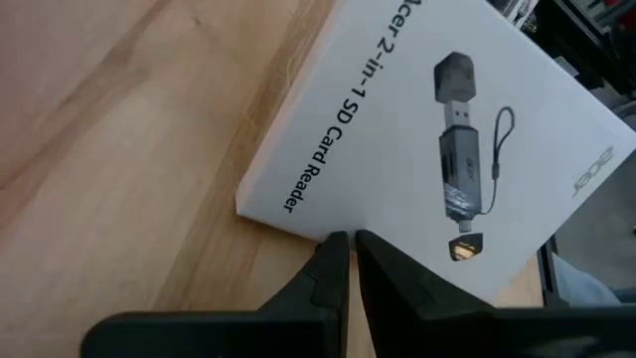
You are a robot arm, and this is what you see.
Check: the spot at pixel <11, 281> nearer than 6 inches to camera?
Yes

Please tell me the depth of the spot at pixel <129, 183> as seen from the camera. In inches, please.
3.6

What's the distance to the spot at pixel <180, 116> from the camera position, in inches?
4.2

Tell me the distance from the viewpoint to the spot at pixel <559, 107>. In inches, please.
3.9

